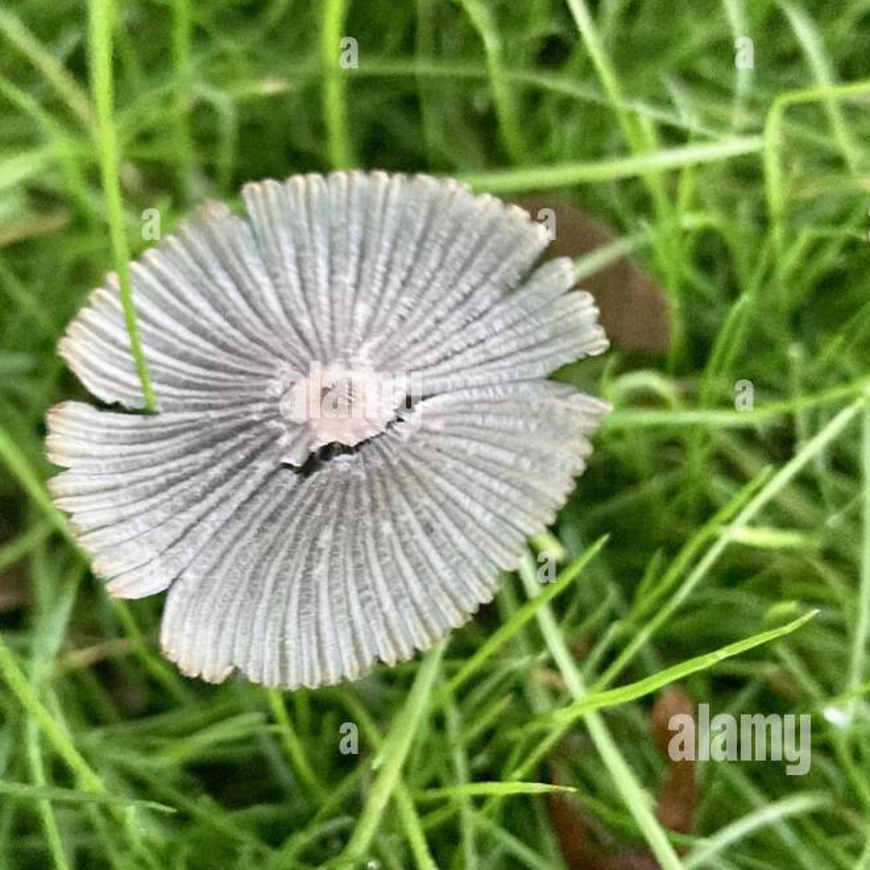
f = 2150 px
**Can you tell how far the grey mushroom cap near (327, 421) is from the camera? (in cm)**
11.7 cm

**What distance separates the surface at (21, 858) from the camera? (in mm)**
139 mm

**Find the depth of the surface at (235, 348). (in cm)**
12.1 cm

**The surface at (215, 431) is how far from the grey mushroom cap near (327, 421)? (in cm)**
0.7 cm

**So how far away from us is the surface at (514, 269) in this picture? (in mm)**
122 mm

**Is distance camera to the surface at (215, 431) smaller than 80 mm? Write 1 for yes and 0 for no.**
0

